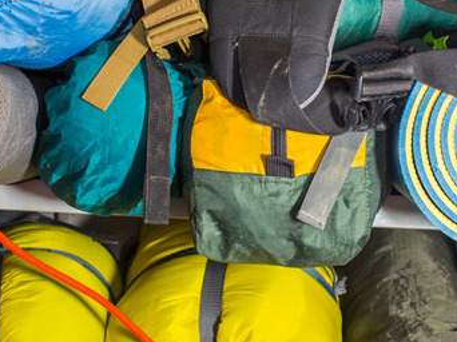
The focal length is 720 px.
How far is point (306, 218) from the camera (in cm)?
61.0
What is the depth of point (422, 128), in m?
0.60
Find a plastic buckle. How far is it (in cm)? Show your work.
Location: (174, 27)
Endpoints: (147, 44), (201, 10)
Size in pixels = sqrt((201 - 147)^2 + (44 - 10)^2) = 64 px
Actual size ≈ 5.3 cm
Depth = focal length * actual size / size in pixels = 720 * 5.3 / 64 = 59.6 cm
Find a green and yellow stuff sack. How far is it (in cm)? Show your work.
Location: (271, 187)
Endpoints: (183, 150), (370, 230)
Size in pixels = sqrt((370 - 183)^2 + (230 - 150)^2) = 203 px
Actual size ≈ 17.6 cm
Depth = focal length * actual size / size in pixels = 720 * 17.6 / 203 = 62.4 cm
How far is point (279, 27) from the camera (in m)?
0.58
